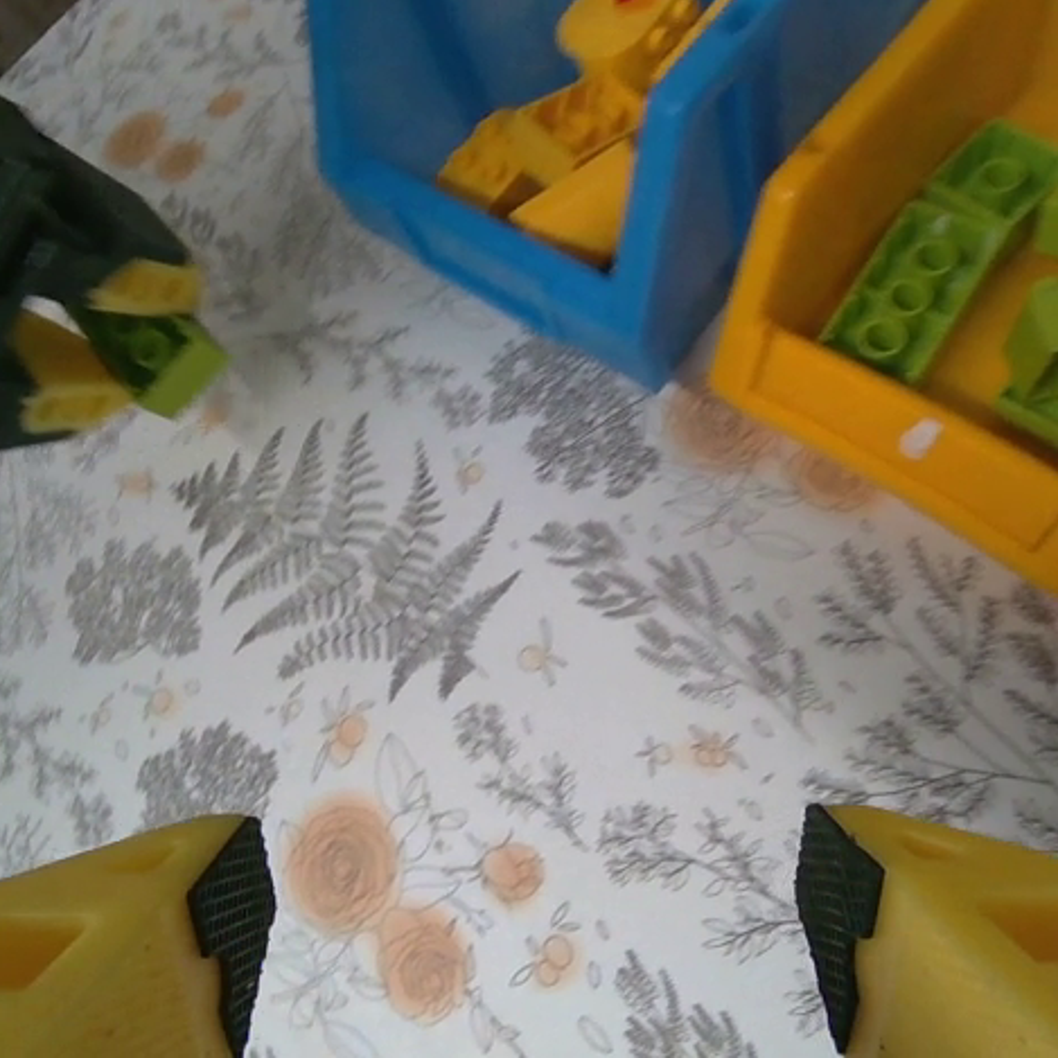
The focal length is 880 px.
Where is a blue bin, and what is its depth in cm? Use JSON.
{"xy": [418, 55], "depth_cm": 31.7}
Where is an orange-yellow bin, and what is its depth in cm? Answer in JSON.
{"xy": [1041, 53], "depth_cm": 29.4}
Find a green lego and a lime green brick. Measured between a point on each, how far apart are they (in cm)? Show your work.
Green lego: pixel (935, 256), depth ≈ 27.6 cm
Lime green brick: pixel (1004, 168), depth ≈ 27.7 cm
Difference across the image ≈ 3.7 cm
Depth difference = 27.7 - 27.6 = 0.1 cm
Distance = √(difference across the image² + depth difference²) = √(3.7² + 0.1²) = 3.7 cm
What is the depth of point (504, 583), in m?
0.303
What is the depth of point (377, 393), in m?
0.350
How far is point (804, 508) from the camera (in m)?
0.281
